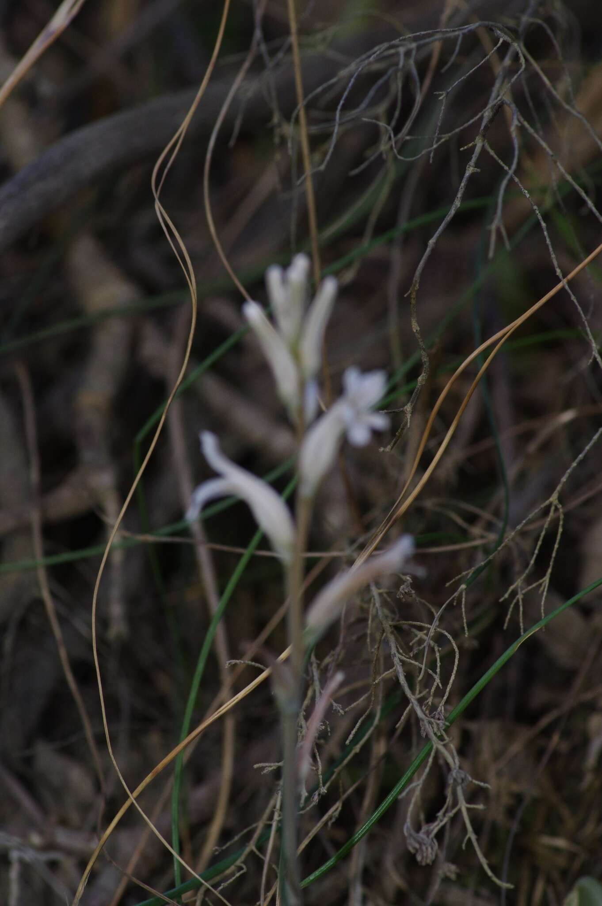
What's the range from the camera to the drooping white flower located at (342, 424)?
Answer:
~101 millimetres
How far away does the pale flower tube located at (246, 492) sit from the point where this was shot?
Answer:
~104 millimetres
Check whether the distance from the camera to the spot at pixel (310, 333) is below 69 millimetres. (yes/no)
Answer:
no
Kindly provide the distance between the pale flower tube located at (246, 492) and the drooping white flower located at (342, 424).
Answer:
~11 millimetres
